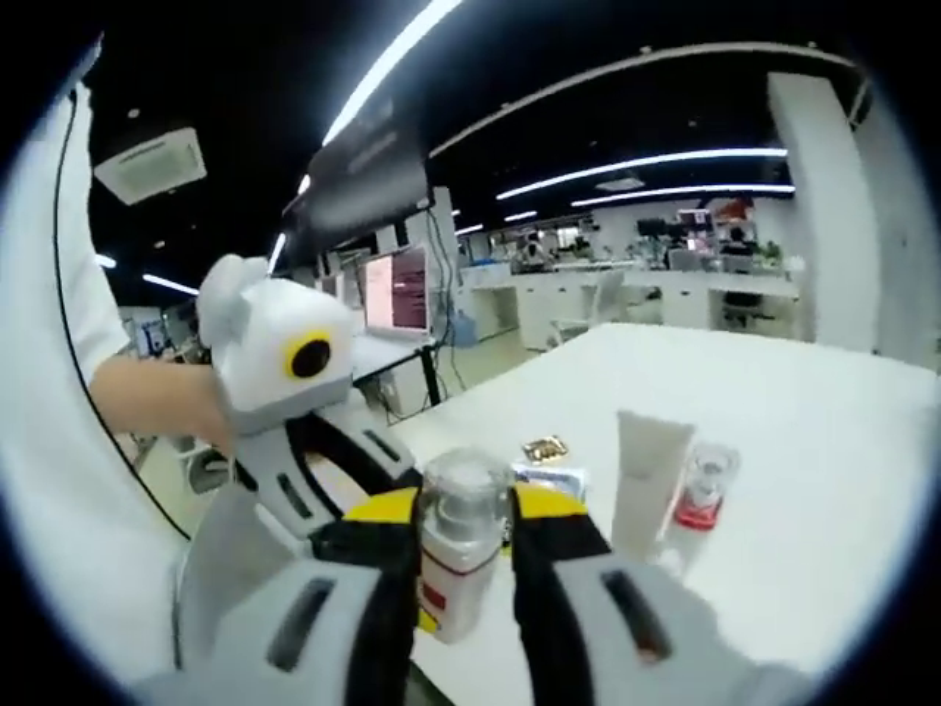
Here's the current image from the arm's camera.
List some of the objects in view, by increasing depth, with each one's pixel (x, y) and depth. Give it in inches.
1. white squeeze tube: [465, 494], 3.7 in
2. gold foil packet: [544, 449], 18.5 in
3. computer monitor: [394, 284], 31.8 in
4. white cabinet: [682, 306], 73.5 in
5. office chair: [606, 299], 74.3 in
6. white cabinet: [565, 299], 104.0 in
7. white cabinet: [534, 305], 117.0 in
8. computer monitor: [693, 219], 135.8 in
9. blue water jug: [465, 328], 147.2 in
10. computer monitor: [647, 227], 165.2 in

